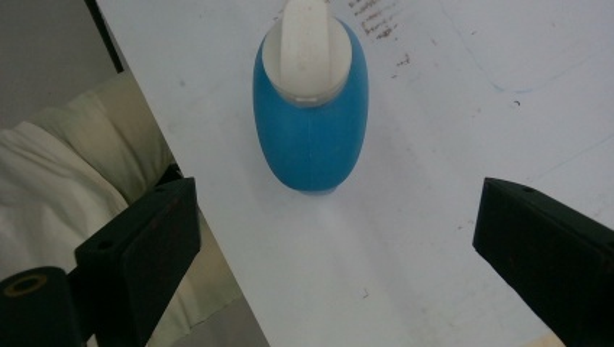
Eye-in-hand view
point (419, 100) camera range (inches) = 11.8
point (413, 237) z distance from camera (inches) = 11.4
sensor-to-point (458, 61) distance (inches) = 11.8
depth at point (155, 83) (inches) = 12.5
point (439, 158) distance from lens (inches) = 11.6
